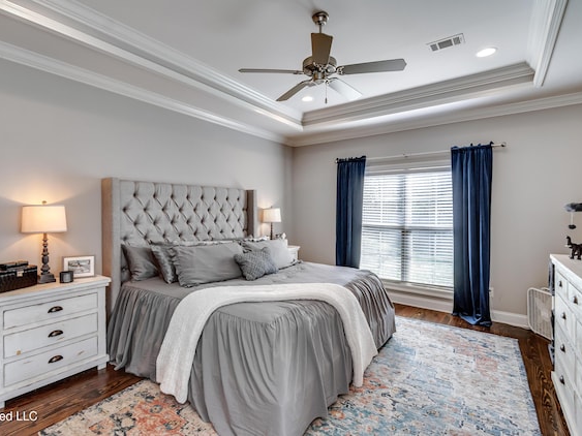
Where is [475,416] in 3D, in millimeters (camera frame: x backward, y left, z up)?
(-2105, -1200, -1302)

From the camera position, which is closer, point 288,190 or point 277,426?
point 277,426

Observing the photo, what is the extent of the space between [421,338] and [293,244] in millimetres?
2640

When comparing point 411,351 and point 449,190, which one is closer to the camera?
point 411,351

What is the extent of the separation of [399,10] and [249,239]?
2.67 metres

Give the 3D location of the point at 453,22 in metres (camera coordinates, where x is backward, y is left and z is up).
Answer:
(-2.38, -1.20, 1.45)

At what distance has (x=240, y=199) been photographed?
14.2 feet

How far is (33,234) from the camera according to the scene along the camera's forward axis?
246cm

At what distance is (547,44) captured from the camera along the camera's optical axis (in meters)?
2.39

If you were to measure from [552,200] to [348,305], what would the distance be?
2781 mm

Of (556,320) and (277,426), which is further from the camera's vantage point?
(556,320)

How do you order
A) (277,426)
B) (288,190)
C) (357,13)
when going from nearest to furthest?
1. (277,426)
2. (357,13)
3. (288,190)

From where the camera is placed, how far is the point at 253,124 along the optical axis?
14.3ft

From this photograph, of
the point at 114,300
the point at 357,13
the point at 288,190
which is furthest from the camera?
the point at 288,190

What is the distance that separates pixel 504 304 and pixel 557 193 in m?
1.37

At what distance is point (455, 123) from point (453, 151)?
374mm

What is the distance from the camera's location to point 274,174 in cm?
507

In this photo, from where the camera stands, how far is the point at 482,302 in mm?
3820

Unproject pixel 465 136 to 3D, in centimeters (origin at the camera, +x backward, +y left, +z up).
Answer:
(-400, -217, 101)

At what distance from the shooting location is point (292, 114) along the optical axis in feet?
14.3

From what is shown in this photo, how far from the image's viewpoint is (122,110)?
3.04 m

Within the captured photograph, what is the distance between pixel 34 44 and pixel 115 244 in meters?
1.64

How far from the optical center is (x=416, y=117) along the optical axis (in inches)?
159
